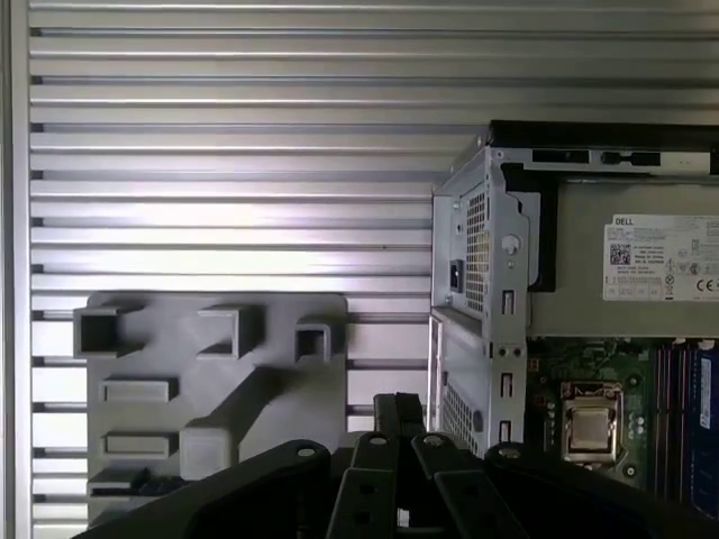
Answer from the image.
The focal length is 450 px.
What's the depth of the surface at (543, 179) in this frame, in centimetres? Leave out the unit.
=> 20.6
Camera distance of the surface at (72, 512), in centimetres? Leave out the unit.
=> 37.9
i need the depth for the surface at (669, 213)
Give it in centimetres. Leave out the unit.
=> 21.7
Tell me how far into the scene the surface at (490, 54) sits, measured from the camera. Give it in centimetres. Leave out the unit.
=> 36.4
Estimate depth: the surface at (158, 407). Give it in centimetres. Leave out the unit.
=> 36.9
How far is the surface at (72, 512) away from the surface at (370, 80), in centimetres? Leave out the unit.
=> 44.8
Find the depth of the surface at (109, 87). Give it in centimetres. Leave out the unit.
=> 37.0
How far off is the surface at (158, 407) from the surface at (543, 179), in centimetres? Leave out the unit.
=> 33.9
